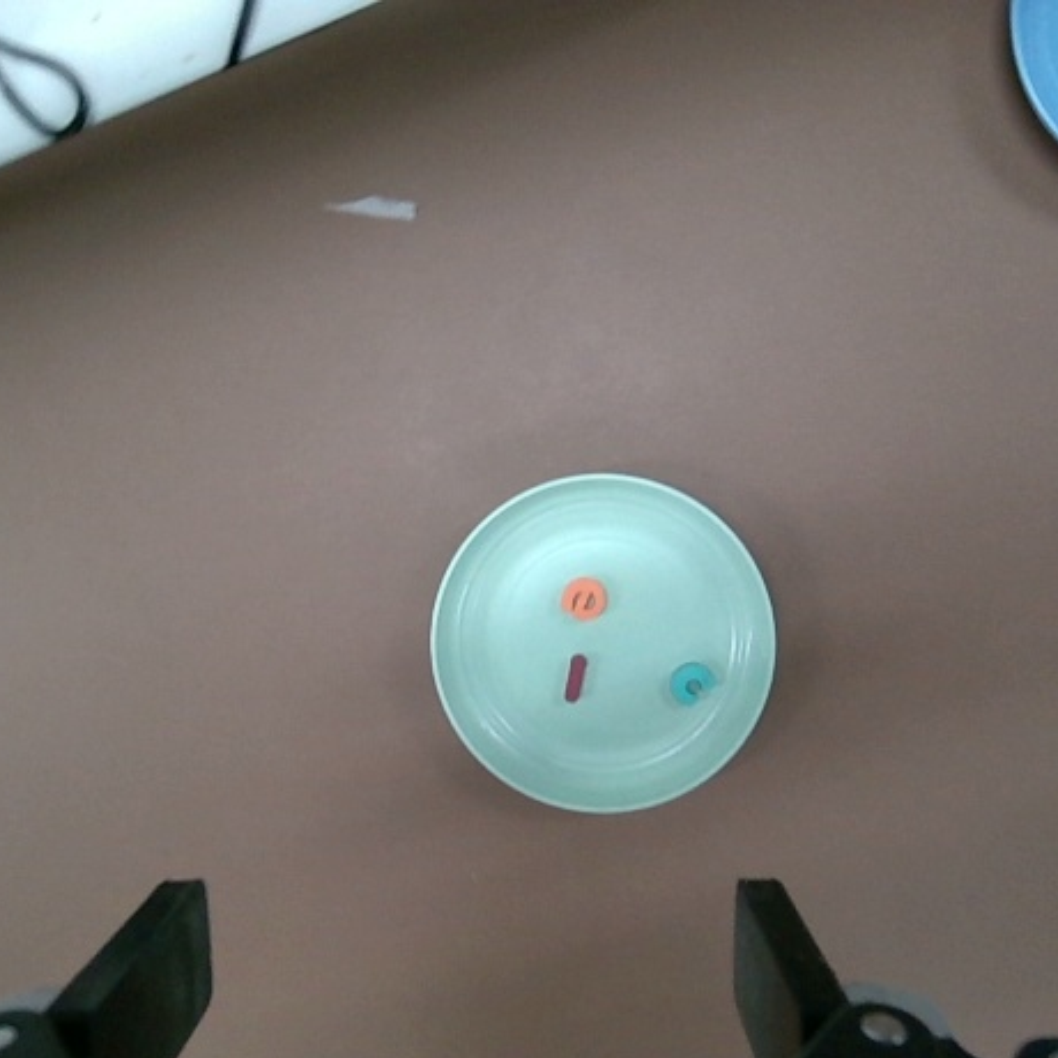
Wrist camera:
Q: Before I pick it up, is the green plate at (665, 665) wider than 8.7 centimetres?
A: yes
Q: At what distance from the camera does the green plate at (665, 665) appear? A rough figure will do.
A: 53 centimetres
